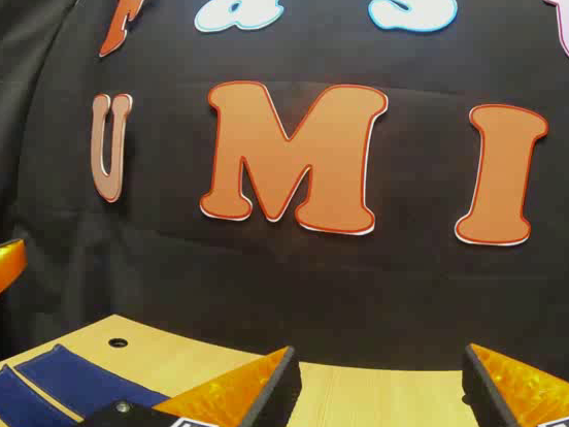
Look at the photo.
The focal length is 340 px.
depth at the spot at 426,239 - 52 cm
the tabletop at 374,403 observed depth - 51 cm
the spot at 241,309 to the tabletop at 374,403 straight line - 34 cm
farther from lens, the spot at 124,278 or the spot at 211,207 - the spot at 124,278
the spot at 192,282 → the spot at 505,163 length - 67 cm
